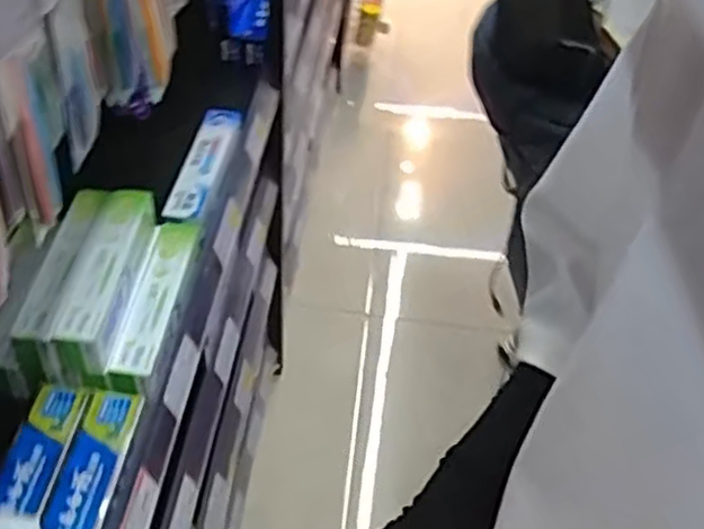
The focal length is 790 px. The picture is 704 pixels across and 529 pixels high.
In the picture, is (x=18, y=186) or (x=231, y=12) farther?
(x=231, y=12)

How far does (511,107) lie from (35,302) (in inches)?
31.61

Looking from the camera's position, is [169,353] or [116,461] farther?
[169,353]

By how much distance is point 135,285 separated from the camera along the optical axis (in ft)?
2.74

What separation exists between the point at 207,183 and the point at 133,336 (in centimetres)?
25.9

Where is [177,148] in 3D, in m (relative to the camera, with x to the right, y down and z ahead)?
(-0.322, -0.212, 1.413)

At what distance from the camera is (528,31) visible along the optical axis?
4.034ft

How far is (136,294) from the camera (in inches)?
32.83

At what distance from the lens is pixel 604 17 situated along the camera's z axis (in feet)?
3.77

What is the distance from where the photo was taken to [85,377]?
2.500 feet

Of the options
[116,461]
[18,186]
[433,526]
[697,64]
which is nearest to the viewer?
[697,64]

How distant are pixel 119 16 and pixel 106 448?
16.03 inches

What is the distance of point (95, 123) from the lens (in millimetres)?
754

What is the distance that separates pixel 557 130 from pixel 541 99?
0.170 feet

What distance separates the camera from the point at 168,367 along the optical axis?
0.83m

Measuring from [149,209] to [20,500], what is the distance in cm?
36.1

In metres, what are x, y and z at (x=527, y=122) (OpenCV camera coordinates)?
(0.260, -0.218, 1.270)

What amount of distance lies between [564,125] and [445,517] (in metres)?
0.90

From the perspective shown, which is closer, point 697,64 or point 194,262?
point 697,64

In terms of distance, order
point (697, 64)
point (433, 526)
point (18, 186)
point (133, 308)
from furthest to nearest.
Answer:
1. point (133, 308)
2. point (18, 186)
3. point (433, 526)
4. point (697, 64)

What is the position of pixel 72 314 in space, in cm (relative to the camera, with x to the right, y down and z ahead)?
(-27.7, 4.9, 74.9)

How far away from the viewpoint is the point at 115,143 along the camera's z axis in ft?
4.14

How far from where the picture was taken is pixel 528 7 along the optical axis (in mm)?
1225
